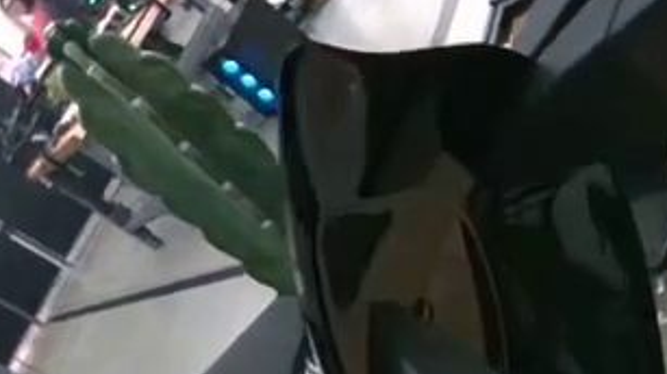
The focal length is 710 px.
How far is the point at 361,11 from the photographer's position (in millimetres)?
3661

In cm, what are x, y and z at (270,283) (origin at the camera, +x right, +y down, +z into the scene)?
(-3.9, 5.8, 42.2)

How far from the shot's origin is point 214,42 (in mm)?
3629

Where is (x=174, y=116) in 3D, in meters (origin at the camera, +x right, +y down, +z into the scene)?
(-0.085, -0.037, 0.373)

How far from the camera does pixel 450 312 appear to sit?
12.3cm

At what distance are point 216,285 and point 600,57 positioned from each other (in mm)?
3163

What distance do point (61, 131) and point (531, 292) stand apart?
3723 millimetres

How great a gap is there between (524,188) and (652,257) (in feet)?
0.508

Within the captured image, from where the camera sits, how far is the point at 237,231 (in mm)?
398

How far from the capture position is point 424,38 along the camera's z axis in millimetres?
2941

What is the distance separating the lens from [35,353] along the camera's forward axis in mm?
4771

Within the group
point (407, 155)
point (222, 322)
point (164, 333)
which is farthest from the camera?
point (164, 333)

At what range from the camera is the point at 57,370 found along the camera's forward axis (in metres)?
4.206

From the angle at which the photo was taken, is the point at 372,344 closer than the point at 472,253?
Yes

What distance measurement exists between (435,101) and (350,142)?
21 mm

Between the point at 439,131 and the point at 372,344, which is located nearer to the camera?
the point at 372,344

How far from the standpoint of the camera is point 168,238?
13.264 feet

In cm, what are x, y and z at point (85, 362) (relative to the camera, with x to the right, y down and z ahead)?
(-141.1, 99.5, 387.8)

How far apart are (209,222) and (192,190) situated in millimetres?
24

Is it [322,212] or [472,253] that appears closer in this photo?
[322,212]

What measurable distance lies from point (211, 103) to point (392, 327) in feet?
1.006

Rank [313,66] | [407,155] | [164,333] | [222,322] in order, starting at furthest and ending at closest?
[164,333]
[222,322]
[407,155]
[313,66]

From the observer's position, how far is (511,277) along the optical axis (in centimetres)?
12.8
